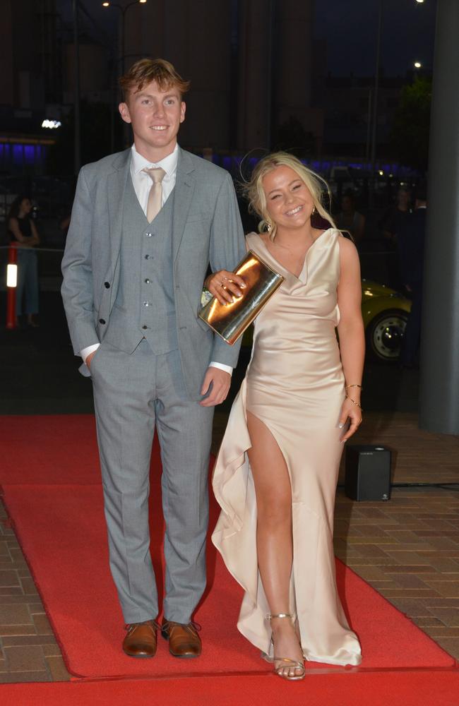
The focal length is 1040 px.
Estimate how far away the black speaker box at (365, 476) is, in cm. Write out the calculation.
Edge pixels: (368, 445), (368, 501)
True size ≈ 36.0 cm
Size in the image = 501 - 445 = 56 px
Depth = focal length * true size / size in the image = 1040 * 36.0 / 56 = 668.6 cm
